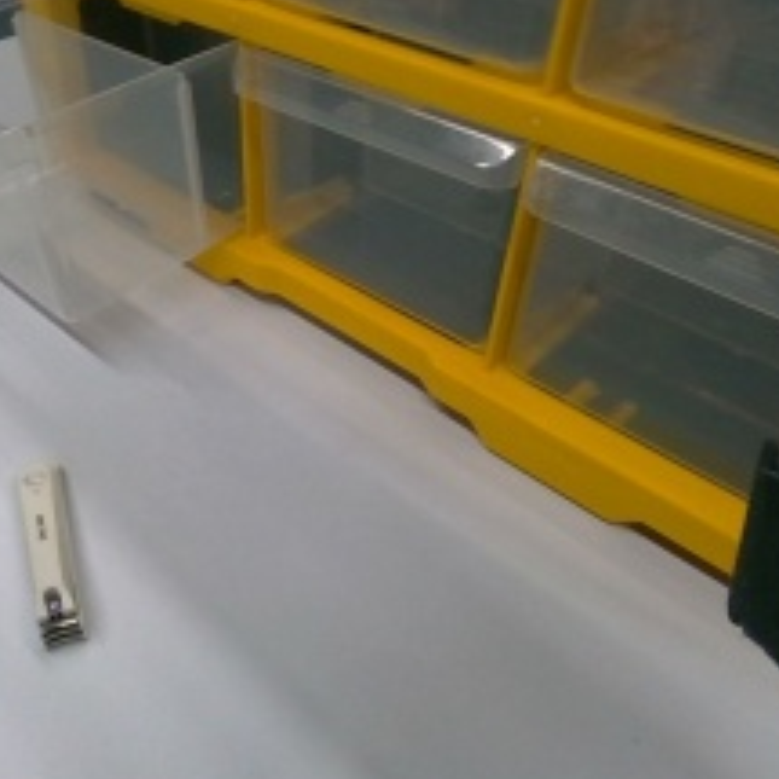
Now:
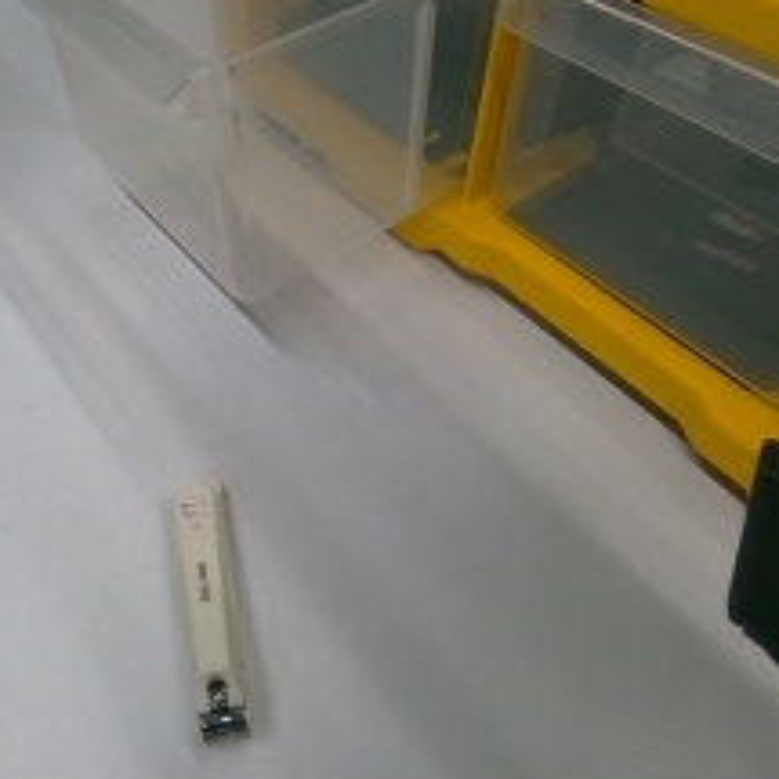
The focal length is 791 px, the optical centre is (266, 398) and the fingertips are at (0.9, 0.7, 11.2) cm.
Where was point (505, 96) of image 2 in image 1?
[259, 150]
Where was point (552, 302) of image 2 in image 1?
[322, 304]
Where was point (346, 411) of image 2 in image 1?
[162, 402]
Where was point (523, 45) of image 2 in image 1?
[261, 109]
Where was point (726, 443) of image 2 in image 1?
[452, 386]
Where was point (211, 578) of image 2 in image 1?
[48, 525]
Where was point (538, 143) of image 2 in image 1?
[301, 189]
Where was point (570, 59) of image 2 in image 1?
[290, 113]
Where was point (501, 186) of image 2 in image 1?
[275, 222]
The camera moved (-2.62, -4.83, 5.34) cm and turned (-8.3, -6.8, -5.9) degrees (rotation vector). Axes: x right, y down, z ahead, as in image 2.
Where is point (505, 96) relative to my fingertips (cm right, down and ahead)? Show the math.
Match in image 1: (259, 150)
Lens distortion: small
Without the rotation = (259, 150) rotated by (8.3, 6.8, 5.9) degrees = (389, 20)
Disparity in x = 389 - 505 = -116 px
Pixels from centre = 389 - 266 = 123 px
Depth = (focal length * move right - pixels from centre * move ahead) / disparity = (791 * (-2.62) - 123 * 5.34) / (-116) = (-2072.42 - 656.82) / (-116) = -2729.24 / (-116) = 23.5 cm
Right of the camera = (x - centre x) * depth / focal length = (505 - 266) * 23.5 / 791 = 7.1 cm
Down from the camera = (y - centre y) * depth / focal length = (96 - 398) * 23.5 / 791 = -9.0 cm
From the fingertips = (right, down, depth) - fingertips = (7.1, -9.0, 23.5) - (0.9, 0.7, 11.2) = (6.2, -9.7, 12.3) cm
Between the fingers? no
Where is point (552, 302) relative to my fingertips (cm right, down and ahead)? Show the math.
Match in image 1: (322, 304)
Lens distortion: small
Without the rotation = (322, 304) rotated by (8.3, 6.8, 5.9) degrees = (437, 194)
Disparity in x = 437 - 552 = -115 px
Pixels from centre = 437 - 266 = 171 px
Depth = (focal length * move right - pixels from centre * move ahead) / disparity = (791 * (-2.62) - 171 * 5.34) / (-115) = (-2072.42 - 913.14) / (-115) = -2985.56 / (-115) = 26.0 cm
Right of the camera = (x - centre x) * depth / focal length = (552 - 266) * 26.0 / 791 = 9.4 cm
Down from the camera = (y - centre y) * depth / focal length = (302 - 398) * 26.0 / 791 = -3.2 cm
From the fingertips = (right, down, depth) - fingertips = (9.4, -3.2, 26.0) - (0.9, 0.7, 11.2) = (8.5, -3.9, 14.8) cm
Between the fingers? no
